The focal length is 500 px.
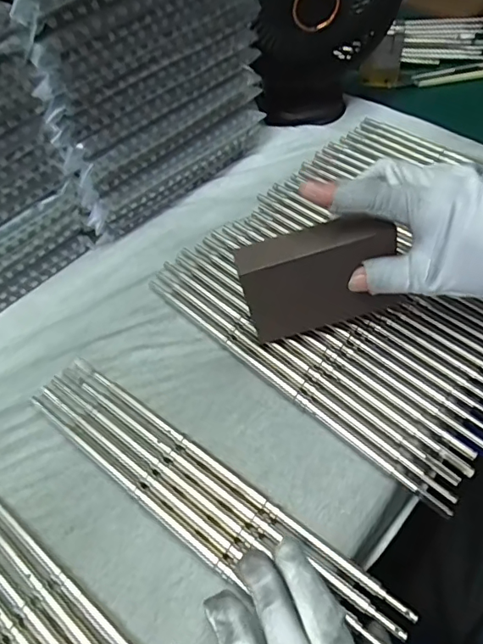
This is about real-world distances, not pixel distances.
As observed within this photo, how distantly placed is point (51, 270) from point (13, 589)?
0.796 ft

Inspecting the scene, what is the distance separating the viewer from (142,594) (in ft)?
0.899

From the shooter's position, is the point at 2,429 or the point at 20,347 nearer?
the point at 2,429

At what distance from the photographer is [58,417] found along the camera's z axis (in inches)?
13.38

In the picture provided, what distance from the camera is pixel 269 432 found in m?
0.322

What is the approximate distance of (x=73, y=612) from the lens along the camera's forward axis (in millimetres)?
266

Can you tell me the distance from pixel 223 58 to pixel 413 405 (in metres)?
0.305

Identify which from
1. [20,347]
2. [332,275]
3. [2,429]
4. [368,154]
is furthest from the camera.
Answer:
[368,154]

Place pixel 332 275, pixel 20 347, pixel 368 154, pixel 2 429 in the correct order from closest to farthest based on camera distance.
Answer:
pixel 332 275
pixel 2 429
pixel 20 347
pixel 368 154

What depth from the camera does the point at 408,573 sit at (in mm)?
449

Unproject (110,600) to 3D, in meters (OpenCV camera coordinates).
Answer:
(-0.071, 0.151, 0.273)

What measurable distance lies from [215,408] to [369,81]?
0.410 meters

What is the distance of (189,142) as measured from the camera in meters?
0.436

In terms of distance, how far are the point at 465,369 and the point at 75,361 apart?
0.270 metres

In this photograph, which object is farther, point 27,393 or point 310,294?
point 27,393

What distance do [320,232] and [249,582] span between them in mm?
200

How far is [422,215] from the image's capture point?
276 mm

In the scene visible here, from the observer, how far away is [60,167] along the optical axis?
374 millimetres

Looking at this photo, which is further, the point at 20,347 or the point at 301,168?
the point at 301,168

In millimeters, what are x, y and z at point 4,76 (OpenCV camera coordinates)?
(-146, -151, 311)

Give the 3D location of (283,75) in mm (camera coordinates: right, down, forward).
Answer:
(41, -242, 497)

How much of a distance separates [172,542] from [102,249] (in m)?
0.254

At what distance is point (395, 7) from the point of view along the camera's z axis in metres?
0.468
